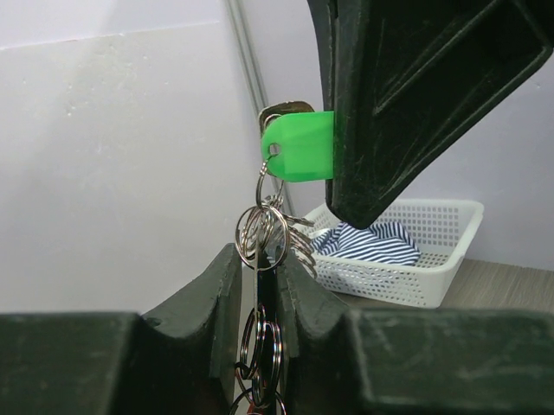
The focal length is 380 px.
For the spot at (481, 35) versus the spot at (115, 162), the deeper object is the spot at (115, 162).
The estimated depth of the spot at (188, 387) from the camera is 0.055 m.
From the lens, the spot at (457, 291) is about 0.657 m away.
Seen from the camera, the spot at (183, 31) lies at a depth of 0.812 m.
